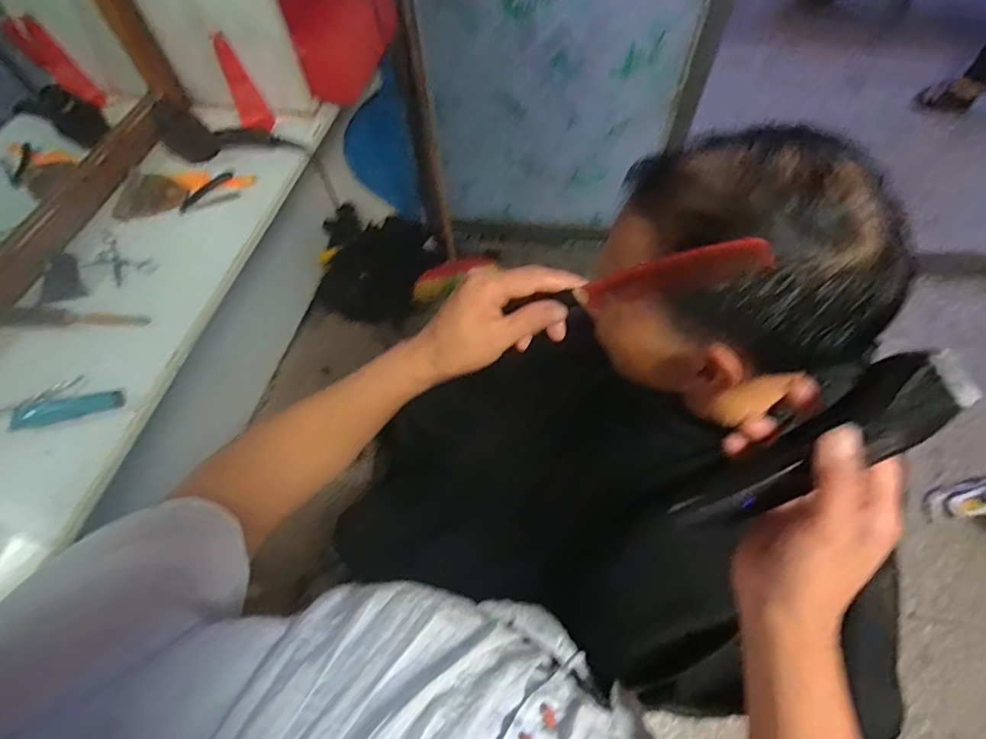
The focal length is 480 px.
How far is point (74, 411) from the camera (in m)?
0.706
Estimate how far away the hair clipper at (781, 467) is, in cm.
28.1
